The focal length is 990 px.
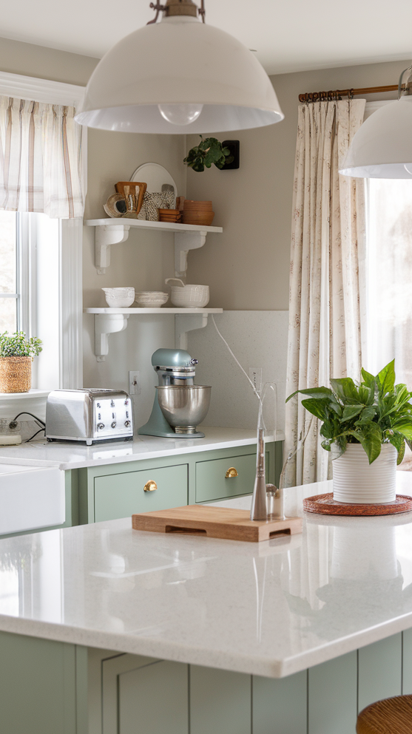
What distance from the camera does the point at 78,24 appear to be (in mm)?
3809

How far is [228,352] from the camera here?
489 cm

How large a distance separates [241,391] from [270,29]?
1744 mm

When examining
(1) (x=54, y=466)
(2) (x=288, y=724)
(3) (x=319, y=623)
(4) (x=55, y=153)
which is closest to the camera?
(3) (x=319, y=623)

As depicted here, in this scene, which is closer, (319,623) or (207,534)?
(319,623)

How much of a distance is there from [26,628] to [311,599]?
0.49 m

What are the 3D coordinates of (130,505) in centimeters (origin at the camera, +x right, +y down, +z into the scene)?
(-28, 52, 372)

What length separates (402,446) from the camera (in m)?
2.62

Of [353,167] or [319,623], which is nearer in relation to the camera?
[319,623]

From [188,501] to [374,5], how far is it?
6.61 ft

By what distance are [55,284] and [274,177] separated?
1197 mm

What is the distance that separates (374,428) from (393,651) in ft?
1.83

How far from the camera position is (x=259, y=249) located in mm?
4784

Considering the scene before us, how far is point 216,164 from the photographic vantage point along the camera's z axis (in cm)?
469

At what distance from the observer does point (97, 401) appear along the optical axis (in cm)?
394

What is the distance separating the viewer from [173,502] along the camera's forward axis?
3916 millimetres

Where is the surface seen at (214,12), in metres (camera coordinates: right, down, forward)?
(0.03, -1.32, 3.66)

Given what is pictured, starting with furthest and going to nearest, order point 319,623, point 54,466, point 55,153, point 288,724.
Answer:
point 55,153
point 54,466
point 288,724
point 319,623

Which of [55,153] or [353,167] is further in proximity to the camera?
[55,153]

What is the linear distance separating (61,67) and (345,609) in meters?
3.15

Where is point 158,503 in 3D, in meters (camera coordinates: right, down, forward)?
(-0.18, 0.53, 3.85)

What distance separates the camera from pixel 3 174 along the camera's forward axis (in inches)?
157

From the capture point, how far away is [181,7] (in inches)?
65.0
